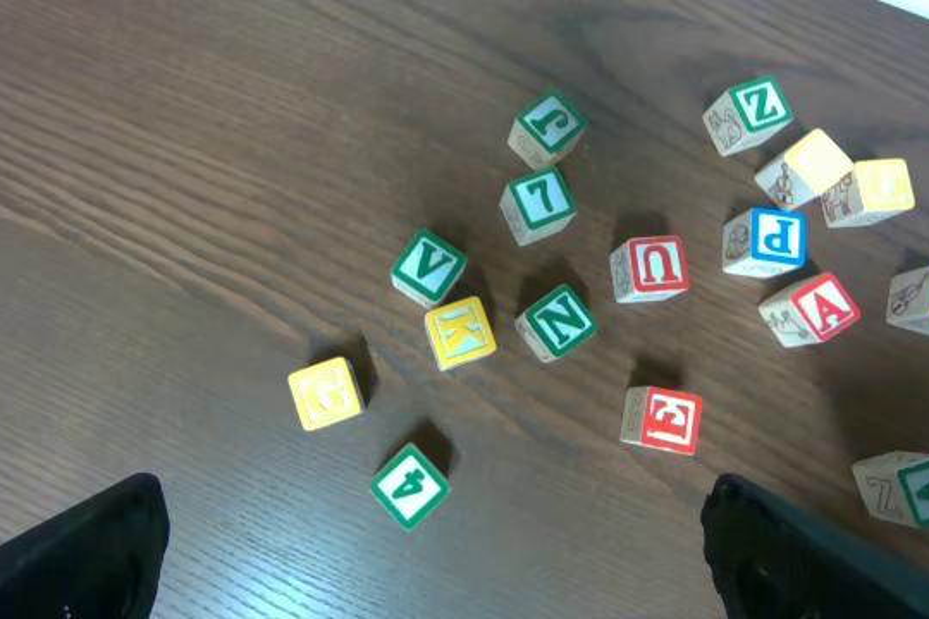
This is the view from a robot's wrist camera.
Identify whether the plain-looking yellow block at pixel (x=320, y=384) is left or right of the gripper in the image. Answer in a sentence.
The lateral correction needed for the plain-looking yellow block at pixel (x=320, y=384) is to the left.
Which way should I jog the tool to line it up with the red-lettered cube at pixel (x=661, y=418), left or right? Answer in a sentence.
Relative to the gripper, the red-lettered cube at pixel (x=661, y=418) is on the right.
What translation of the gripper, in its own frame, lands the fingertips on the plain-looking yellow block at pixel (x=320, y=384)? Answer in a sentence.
Measured from the fingertips in gripper coordinates, the plain-looking yellow block at pixel (x=320, y=384) lies 2.2 inches to the left, 3.4 inches down and 6.5 inches forward.
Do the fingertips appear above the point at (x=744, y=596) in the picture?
Yes.
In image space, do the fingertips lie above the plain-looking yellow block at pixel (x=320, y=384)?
No.
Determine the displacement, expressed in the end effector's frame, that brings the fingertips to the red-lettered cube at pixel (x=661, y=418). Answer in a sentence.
Measured from the fingertips in the gripper's own frame, the red-lettered cube at pixel (x=661, y=418) lies 4.6 inches to the right, 4.0 inches down and 6.3 inches forward.
